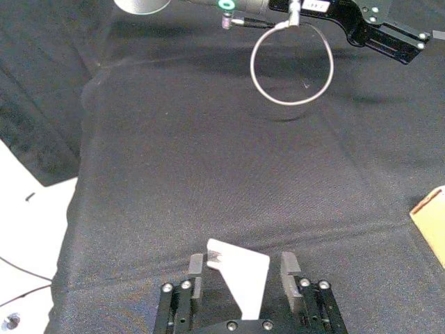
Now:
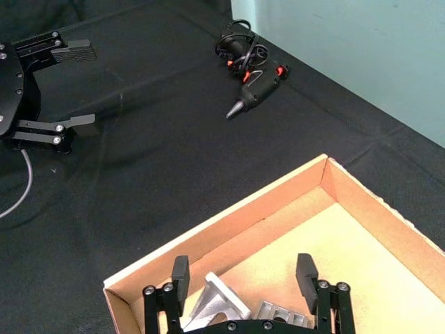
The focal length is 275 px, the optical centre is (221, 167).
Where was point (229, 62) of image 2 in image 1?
out of view
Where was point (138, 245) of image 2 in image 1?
[408, 174]
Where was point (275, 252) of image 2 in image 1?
out of view
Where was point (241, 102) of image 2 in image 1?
out of view
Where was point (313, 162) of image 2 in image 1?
out of view
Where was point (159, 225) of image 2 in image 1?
[426, 165]
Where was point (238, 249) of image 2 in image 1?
out of view
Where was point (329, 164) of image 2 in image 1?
out of view
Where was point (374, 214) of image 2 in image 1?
out of view
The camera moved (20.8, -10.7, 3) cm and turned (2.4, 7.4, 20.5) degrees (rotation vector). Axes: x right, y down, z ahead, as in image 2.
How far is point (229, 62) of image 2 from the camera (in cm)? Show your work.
In image 1: out of view, so can't triangulate
Depth by eye ≈ 36.1 cm
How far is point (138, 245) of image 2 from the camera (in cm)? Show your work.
In image 1: (408, 174)
Lens distortion: small
Corrected for the turn = (408, 174) rotated by (-2.4, -7.4, -20.5) degrees = (354, 129)
Parallax in x = 354 − 138 = 216 px
Pixels from centre = 354 − 221 = 133 px
Depth = (focal length × move right − pixels from centre × move ahead) ÷ parallax = (275 × 20.8 − 133 × 3) ÷ 216 = (5720 − 399) ÷ 216 = 5321 ÷ 216 = 24.6 cm
